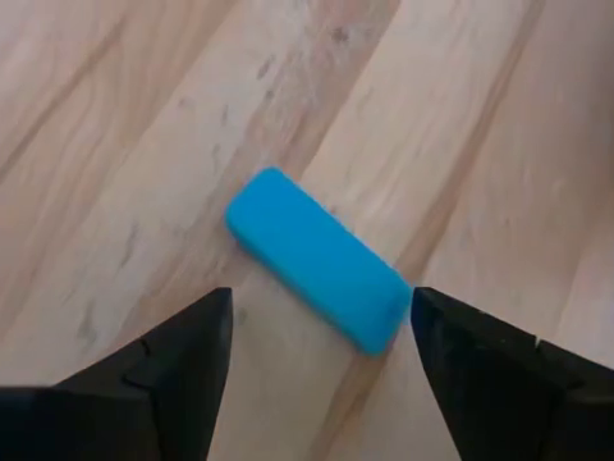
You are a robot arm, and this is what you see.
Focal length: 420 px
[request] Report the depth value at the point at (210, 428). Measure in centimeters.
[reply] 8.5
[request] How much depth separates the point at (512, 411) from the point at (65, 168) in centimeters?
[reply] 4.0
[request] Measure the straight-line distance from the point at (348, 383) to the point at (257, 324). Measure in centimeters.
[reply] 3.0
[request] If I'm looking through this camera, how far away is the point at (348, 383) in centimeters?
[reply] 11.6
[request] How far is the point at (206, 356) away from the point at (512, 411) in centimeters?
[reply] 5.5
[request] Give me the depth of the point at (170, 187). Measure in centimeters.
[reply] 11.5
